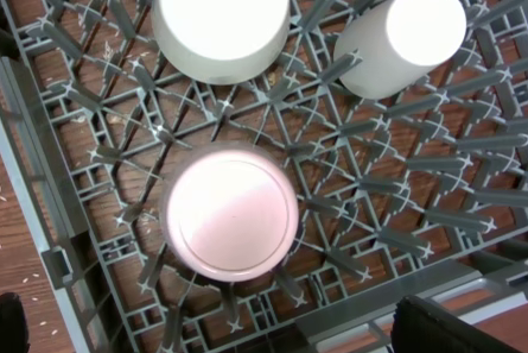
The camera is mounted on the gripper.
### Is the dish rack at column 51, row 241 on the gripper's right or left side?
Left.

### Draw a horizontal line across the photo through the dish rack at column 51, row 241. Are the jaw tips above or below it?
Below.

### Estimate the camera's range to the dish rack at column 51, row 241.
About 11.1 inches.

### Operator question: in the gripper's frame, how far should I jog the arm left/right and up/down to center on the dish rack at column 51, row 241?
Left: 4.6 inches, down: 3.6 inches.

